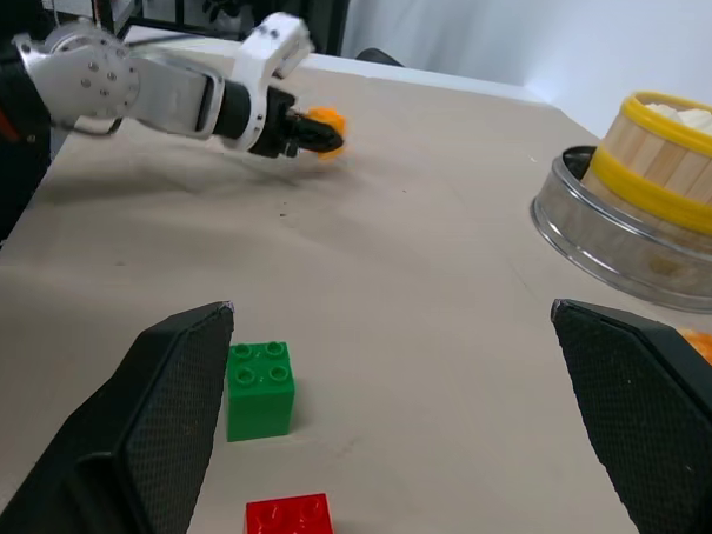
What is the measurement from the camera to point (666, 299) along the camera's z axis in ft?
1.393

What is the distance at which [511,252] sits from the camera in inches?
17.17

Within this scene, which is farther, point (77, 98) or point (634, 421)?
point (77, 98)

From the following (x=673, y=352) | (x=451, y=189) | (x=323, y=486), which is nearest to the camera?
(x=673, y=352)

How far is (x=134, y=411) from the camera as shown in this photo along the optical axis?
0.060 m

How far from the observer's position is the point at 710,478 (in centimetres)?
6.1

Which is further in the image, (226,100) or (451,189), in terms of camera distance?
(451,189)

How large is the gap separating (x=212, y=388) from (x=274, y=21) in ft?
1.334

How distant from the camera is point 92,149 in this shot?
40.6cm

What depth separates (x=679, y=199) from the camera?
0.407 metres

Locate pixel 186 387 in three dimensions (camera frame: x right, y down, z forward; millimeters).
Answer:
(-27, 19, 73)

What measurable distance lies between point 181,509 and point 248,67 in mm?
382

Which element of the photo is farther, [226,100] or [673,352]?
[226,100]

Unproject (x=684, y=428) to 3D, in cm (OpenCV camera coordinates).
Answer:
(4.4, 2.2, 6.3)

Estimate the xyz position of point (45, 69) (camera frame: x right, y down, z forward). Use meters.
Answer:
(-0.196, -0.125, 0.288)

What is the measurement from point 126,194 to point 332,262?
17.2cm

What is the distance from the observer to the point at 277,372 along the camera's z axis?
220 millimetres

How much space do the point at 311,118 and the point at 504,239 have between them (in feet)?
0.713

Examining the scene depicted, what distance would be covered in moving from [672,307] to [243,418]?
404 mm

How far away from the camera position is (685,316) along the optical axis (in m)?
0.424

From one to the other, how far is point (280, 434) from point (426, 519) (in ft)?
0.262

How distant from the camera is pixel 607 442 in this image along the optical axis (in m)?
0.081

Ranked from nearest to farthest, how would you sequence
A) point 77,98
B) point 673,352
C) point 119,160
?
point 673,352 < point 77,98 < point 119,160
